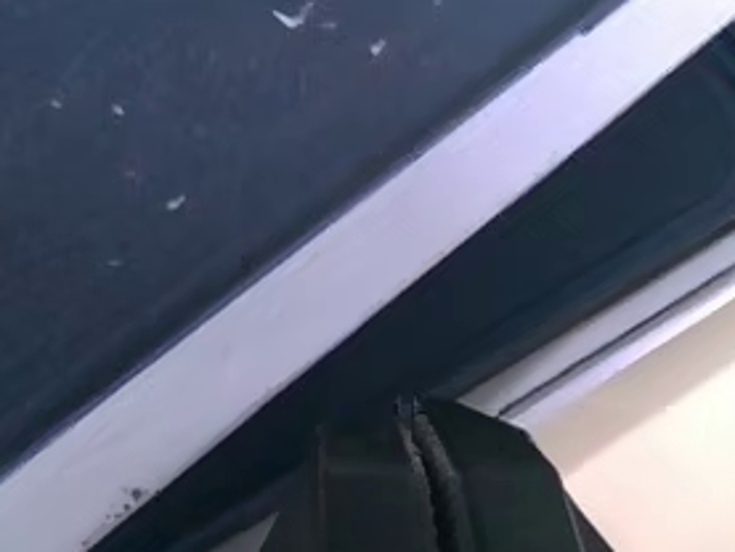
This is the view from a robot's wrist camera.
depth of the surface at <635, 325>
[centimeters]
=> 12.7
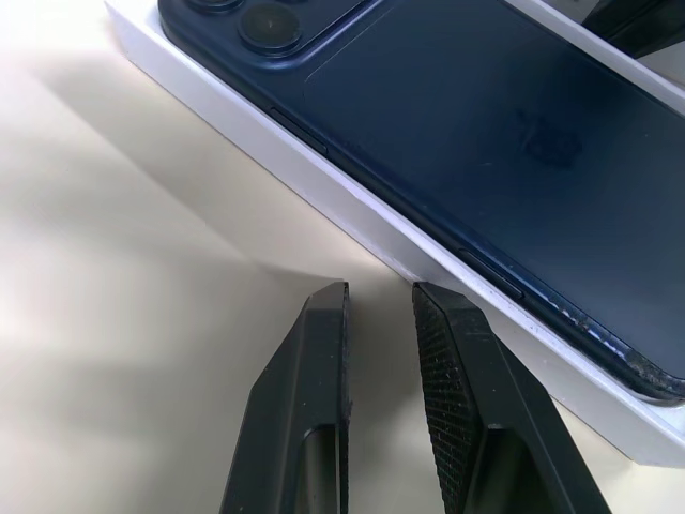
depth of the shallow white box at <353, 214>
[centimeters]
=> 9.6
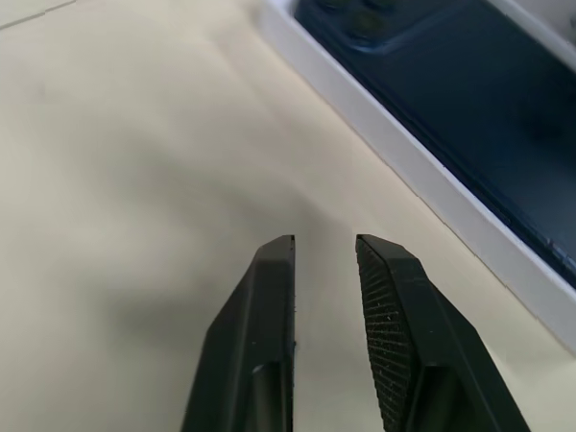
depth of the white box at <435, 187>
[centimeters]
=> 12.1
